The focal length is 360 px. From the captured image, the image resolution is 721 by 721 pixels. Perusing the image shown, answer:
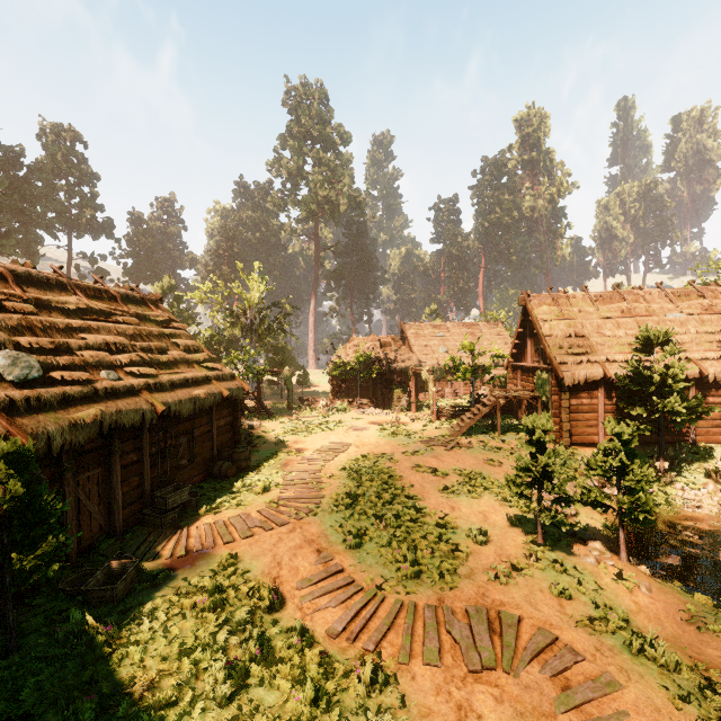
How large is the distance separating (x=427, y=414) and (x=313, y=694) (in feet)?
74.6

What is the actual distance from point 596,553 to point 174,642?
10.2 m

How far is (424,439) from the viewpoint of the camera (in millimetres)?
19406

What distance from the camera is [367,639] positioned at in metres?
6.73

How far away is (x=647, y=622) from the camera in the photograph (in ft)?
25.4

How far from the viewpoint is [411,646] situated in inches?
262

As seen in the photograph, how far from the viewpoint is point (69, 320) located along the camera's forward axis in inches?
430

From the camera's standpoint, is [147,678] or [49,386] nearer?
[147,678]

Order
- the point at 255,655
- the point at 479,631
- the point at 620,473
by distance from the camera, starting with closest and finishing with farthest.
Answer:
1. the point at 255,655
2. the point at 479,631
3. the point at 620,473

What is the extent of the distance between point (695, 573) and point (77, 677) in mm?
14674

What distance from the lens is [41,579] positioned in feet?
21.5

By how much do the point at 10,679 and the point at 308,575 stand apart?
5104 millimetres

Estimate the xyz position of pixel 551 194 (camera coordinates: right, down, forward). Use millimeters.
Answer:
(39429, -34311, 74438)

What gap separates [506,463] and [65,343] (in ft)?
55.0

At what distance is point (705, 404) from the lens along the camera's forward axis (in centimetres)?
1692

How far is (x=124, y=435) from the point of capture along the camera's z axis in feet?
33.7

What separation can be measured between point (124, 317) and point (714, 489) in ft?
76.3

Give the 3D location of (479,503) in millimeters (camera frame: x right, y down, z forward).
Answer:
(4103, 4920, 12445)

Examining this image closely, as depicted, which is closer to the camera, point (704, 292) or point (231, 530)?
point (231, 530)

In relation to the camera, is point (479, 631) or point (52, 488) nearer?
point (479, 631)

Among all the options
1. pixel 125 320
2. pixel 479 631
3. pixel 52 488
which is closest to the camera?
pixel 479 631

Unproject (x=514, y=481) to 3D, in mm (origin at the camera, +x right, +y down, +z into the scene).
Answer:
(4289, 3378, 10055)

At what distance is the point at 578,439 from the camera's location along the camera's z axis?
17609 mm
